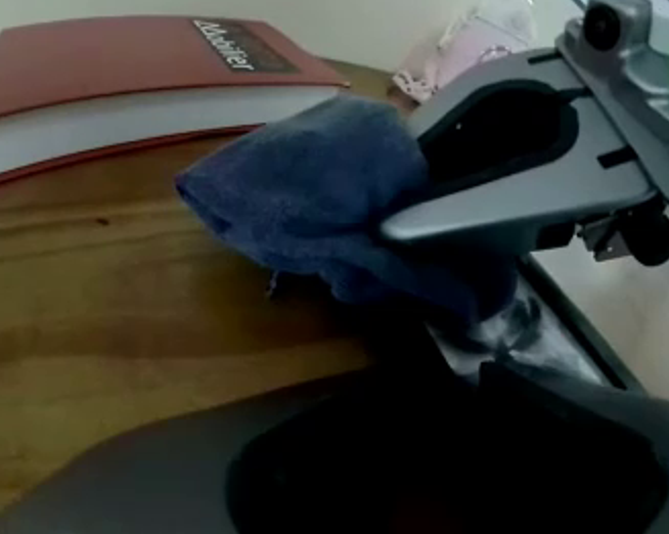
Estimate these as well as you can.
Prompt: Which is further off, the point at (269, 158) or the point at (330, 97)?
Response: point at (330, 97)

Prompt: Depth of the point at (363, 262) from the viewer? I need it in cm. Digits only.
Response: 12.0

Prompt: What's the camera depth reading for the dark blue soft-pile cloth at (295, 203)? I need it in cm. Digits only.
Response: 11.7

